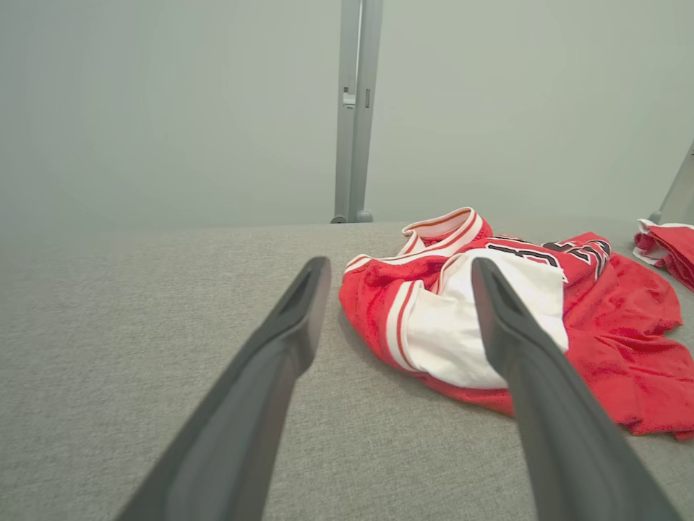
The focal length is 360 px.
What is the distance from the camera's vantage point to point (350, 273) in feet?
0.922

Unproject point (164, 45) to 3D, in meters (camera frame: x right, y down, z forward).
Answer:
(-0.270, -0.319, 0.531)

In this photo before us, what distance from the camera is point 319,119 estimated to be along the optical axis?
648 mm

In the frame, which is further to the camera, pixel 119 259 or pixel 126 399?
pixel 119 259

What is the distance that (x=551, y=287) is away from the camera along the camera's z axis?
23.5cm

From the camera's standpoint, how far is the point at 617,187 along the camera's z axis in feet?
2.814

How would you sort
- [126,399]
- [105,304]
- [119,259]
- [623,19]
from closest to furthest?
[126,399], [105,304], [119,259], [623,19]

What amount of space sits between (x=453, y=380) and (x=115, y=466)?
0.190 metres

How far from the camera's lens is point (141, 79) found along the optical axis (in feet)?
1.799

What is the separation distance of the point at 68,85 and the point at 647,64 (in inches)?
43.58

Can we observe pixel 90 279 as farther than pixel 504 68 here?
No

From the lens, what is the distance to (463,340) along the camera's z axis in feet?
0.703

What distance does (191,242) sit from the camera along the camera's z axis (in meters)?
0.368

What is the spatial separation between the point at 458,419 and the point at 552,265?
0.422 feet

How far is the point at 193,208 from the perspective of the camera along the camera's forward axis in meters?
0.671

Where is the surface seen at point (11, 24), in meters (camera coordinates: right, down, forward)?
(-0.447, -0.312, 0.474)

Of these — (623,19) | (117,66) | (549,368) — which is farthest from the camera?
(623,19)

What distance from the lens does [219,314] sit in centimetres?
28.3

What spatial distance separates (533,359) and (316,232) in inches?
13.27

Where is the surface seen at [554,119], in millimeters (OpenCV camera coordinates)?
(464, -318, 722)

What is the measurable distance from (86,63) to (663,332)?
2.575ft

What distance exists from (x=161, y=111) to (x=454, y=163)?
1.815 feet

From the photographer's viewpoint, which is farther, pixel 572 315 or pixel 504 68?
pixel 504 68
